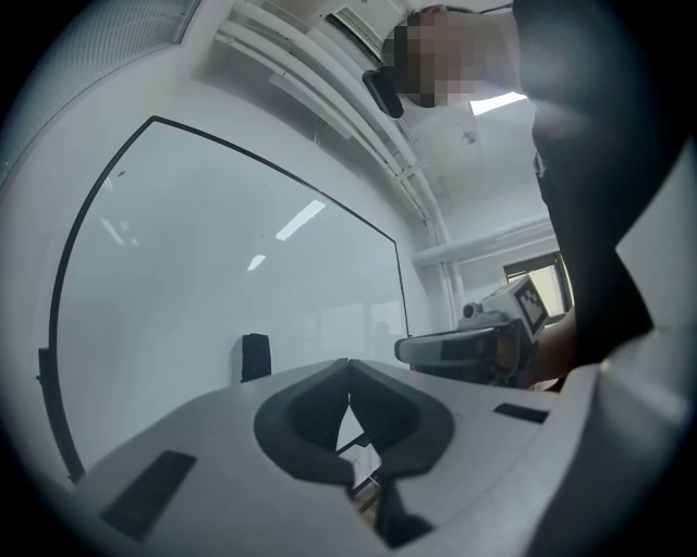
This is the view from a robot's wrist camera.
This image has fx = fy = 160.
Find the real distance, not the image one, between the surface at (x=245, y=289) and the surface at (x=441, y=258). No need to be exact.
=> roughly 2276 mm
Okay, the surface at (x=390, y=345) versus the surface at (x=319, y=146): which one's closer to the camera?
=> the surface at (x=390, y=345)
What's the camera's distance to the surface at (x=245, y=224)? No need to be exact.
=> roughly 357 mm
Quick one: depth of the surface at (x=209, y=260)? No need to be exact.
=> roughly 283 mm
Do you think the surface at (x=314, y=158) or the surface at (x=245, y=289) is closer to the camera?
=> the surface at (x=245, y=289)
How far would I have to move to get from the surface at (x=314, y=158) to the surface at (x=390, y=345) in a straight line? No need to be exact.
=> roughly 1409 mm
